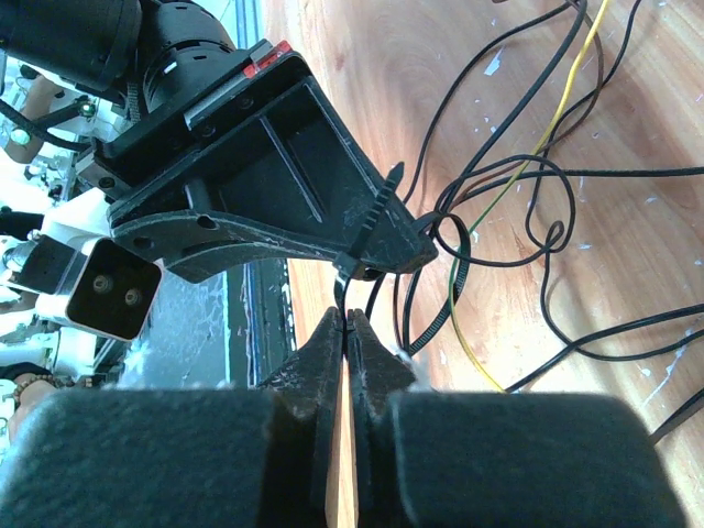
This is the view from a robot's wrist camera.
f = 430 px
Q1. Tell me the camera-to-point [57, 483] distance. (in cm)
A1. ~3.0 cm

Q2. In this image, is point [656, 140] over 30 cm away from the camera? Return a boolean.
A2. false

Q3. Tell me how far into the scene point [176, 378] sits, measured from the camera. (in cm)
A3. ~55.9 cm

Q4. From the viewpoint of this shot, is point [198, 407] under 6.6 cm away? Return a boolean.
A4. true

